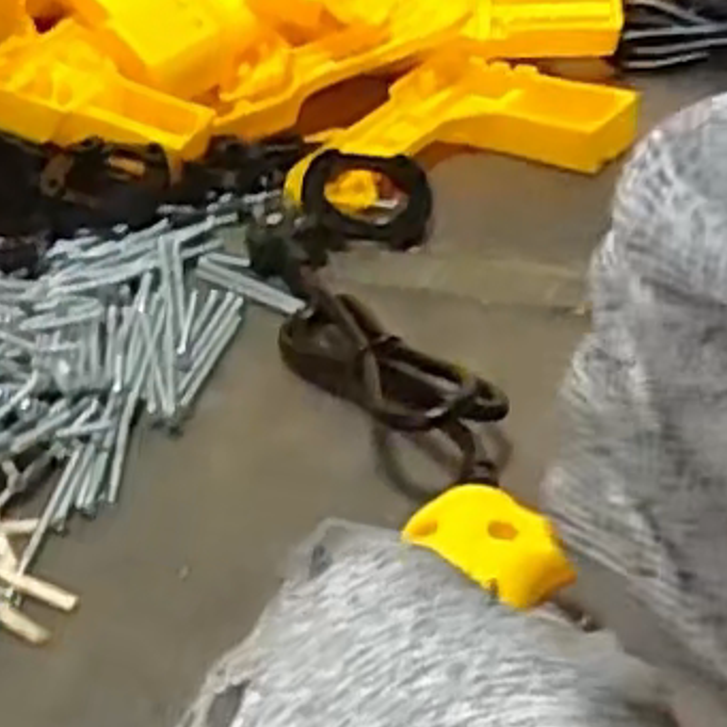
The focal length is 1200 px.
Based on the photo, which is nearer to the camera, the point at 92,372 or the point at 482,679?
the point at 482,679

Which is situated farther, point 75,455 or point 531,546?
point 75,455

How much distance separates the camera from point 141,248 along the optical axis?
1.720 ft

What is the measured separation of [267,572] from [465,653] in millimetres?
149

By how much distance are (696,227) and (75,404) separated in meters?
0.328

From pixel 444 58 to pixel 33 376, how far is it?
30.7cm

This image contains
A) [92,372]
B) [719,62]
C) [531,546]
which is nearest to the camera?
[531,546]

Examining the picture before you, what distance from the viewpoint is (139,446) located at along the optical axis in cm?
42.4

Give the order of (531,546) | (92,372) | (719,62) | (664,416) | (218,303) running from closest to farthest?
(664,416) → (531,546) → (92,372) → (218,303) → (719,62)

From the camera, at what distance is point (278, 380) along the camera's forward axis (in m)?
0.451

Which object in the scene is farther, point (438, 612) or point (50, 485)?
point (50, 485)

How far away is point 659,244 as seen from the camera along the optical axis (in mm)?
135

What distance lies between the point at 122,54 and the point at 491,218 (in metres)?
0.206

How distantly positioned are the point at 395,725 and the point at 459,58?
47.2cm

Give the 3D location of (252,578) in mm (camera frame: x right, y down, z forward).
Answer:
(-34, 65, 366)

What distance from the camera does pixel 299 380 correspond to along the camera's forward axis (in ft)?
1.477

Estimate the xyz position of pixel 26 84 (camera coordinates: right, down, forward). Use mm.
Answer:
(-171, -142, 594)

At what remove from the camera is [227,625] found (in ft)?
1.154

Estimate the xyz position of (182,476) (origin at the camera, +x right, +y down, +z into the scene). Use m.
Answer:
(-0.063, 0.039, 0.412)

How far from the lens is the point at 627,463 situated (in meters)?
0.170

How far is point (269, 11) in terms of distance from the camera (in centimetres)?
62.8

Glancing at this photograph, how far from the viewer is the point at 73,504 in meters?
0.397

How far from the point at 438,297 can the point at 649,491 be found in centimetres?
32.8
